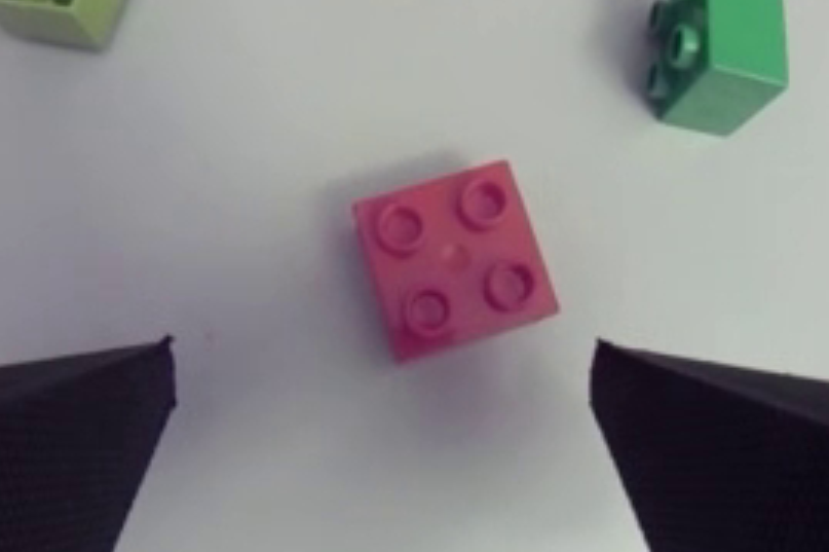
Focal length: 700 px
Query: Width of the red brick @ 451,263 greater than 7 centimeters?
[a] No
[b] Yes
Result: a
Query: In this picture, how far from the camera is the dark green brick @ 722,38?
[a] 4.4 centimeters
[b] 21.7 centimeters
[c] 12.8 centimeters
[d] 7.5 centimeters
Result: c
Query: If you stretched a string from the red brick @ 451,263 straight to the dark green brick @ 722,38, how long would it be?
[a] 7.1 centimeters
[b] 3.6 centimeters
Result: a
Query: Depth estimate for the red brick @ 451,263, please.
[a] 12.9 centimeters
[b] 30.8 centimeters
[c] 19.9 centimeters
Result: a
